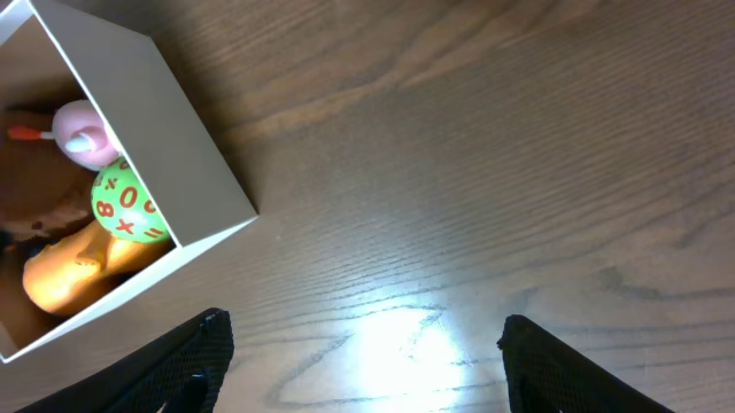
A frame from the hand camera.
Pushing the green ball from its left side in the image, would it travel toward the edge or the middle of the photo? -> The middle.
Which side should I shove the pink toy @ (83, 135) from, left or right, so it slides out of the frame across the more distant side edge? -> Left.
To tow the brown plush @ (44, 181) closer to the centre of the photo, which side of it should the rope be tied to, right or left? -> Right.
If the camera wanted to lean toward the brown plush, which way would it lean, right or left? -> Left.
